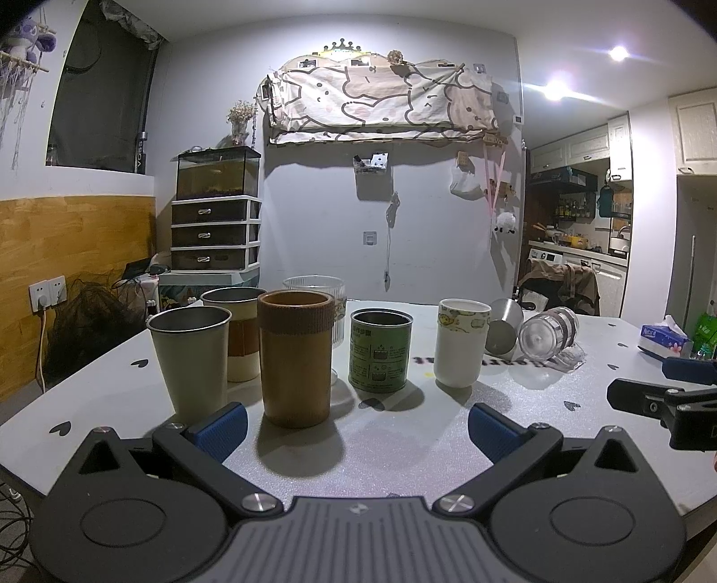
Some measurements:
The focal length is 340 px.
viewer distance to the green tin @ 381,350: 371 millimetres
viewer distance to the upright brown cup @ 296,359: 291 millimetres
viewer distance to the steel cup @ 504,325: 491 millimetres
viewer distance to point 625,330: 671 millimetres
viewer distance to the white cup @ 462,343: 374 millimetres
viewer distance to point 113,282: 1052 millimetres
